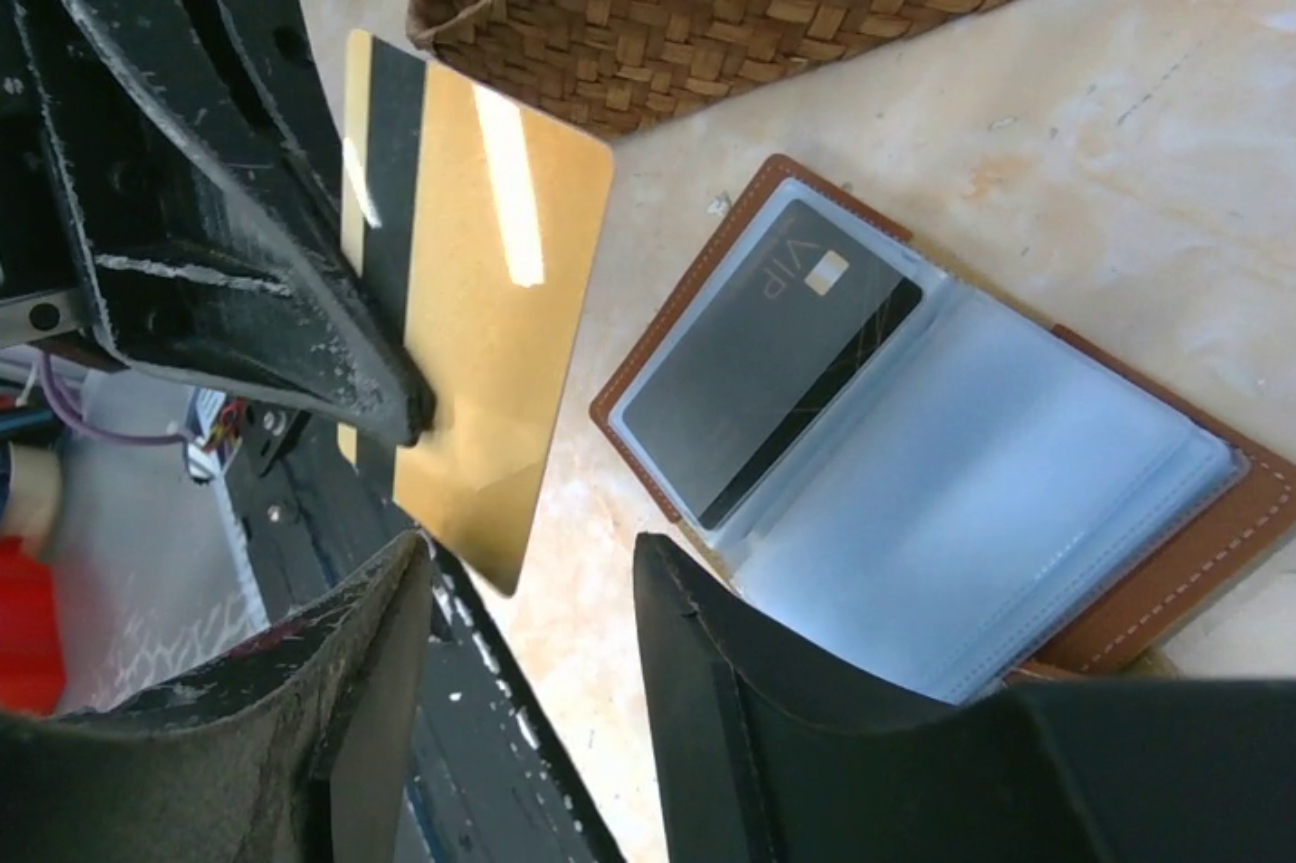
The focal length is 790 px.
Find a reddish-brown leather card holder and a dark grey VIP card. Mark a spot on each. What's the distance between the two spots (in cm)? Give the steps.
Reddish-brown leather card holder: pixel (1166, 563), depth ≈ 15.1 cm
Dark grey VIP card: pixel (775, 371), depth ≈ 21.7 cm
Gap in the image plane ≈ 7.2 cm
Depth gap = 21.7 - 15.1 = 6.6 cm
Straight-line distance = √(gap in the image plane² + depth gap²) = √(7.2² + 6.6²) = 9.8 cm
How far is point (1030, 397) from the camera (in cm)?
16.9
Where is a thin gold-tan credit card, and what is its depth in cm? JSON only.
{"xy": [495, 308], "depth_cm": 12.0}
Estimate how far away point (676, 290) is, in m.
0.256
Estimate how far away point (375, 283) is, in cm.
13.9
